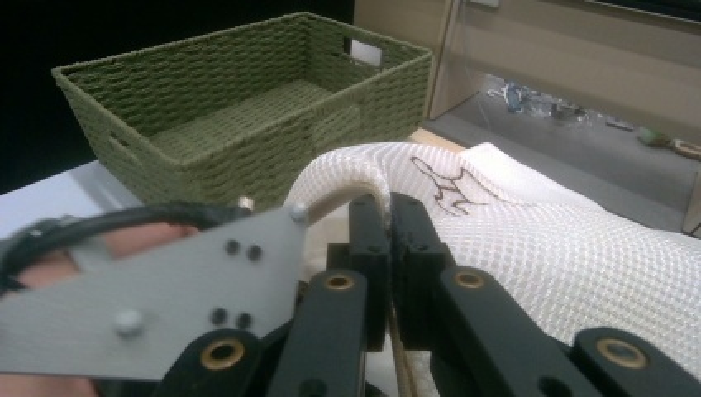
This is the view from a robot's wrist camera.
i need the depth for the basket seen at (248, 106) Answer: Approx. 57.1 cm.
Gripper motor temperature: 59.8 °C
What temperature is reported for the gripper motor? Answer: 59.8 °C
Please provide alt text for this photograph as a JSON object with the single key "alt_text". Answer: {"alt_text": "A black gripper holds white textured fabric near a green basket on a table."}
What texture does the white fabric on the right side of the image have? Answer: A mesh-like, honeycomb texture.
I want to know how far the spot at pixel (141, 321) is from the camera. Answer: Approx. 8.8 cm.
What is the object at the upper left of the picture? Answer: It is a green woven basket.
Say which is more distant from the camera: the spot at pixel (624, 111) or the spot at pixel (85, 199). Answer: The spot at pixel (624, 111).
